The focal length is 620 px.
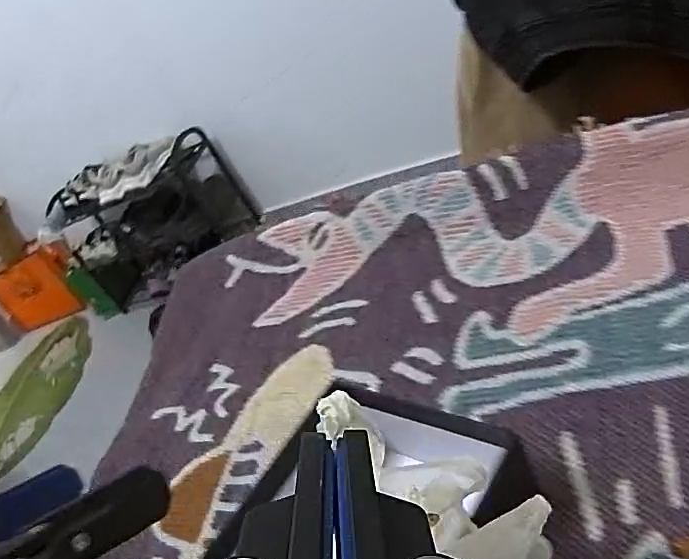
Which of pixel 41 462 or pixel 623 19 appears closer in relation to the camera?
pixel 623 19

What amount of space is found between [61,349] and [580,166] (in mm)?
2312

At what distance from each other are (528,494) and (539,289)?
0.15 metres

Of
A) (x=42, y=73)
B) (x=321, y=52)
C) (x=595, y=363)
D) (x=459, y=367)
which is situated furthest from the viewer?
(x=42, y=73)

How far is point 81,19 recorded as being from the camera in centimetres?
167.7

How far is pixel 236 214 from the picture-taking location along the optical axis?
2.00 metres

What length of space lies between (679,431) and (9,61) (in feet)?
7.18

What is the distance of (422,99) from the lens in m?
1.73

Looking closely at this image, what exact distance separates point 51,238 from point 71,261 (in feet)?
0.89

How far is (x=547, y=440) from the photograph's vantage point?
28.6 cm

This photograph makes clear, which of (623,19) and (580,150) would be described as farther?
(623,19)

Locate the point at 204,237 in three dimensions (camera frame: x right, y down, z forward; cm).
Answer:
(-44.9, -13.7, 193.8)

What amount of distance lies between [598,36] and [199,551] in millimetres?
513

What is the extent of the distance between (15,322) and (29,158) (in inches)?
34.85

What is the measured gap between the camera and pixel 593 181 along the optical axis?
38.5 centimetres

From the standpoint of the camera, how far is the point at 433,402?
13.29 inches

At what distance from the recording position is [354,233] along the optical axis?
1.547ft

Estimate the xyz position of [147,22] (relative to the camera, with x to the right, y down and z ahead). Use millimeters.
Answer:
(-584, -774, 1665)

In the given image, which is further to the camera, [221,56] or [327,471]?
[221,56]

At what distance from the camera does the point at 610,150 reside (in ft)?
1.24

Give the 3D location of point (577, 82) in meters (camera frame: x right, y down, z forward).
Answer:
(0.225, -0.190, 0.542)

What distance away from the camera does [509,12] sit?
523mm

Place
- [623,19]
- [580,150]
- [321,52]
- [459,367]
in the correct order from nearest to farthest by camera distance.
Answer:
[459,367], [580,150], [623,19], [321,52]
